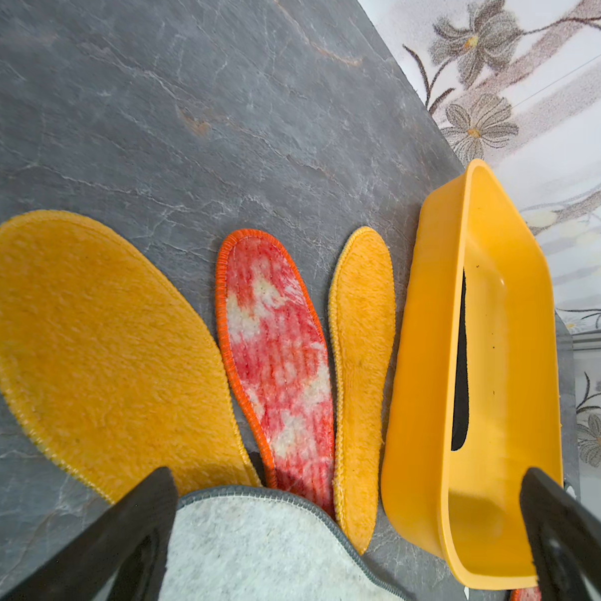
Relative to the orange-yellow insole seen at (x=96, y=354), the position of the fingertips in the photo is lower.
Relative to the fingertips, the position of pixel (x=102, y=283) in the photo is higher.
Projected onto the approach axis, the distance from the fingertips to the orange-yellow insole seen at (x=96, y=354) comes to 6.0 centimetres.
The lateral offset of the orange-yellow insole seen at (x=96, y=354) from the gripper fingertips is 11.4 centimetres left.
